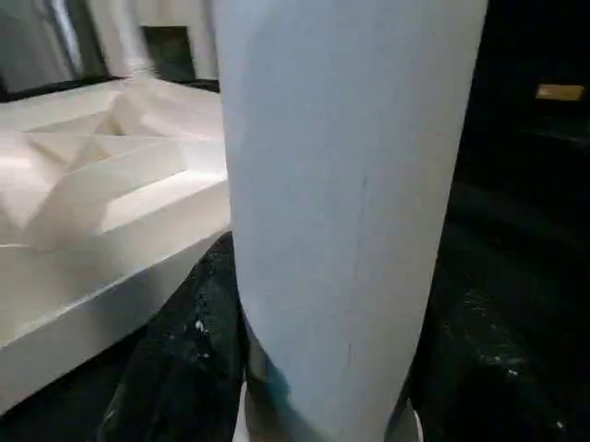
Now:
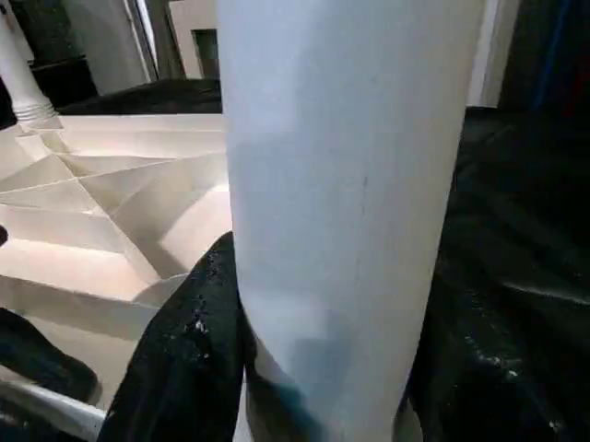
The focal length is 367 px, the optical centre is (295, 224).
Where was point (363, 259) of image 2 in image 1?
moved
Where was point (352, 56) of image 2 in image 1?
out of view
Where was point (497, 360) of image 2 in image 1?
on the gripper
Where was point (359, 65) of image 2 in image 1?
out of view
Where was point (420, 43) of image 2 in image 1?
out of view
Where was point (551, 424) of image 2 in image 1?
on the gripper
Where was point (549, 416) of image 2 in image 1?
on the gripper
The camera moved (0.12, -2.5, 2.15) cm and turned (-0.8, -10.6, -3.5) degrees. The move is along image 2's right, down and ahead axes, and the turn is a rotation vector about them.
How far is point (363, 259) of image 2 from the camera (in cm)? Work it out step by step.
Match in image 1: it moved, so can't triangulate
Estimated depth ≈ 5.3 cm
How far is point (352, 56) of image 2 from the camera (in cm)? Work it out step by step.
Match in image 1: out of view, so can't triangulate
Estimated depth ≈ 4.2 cm
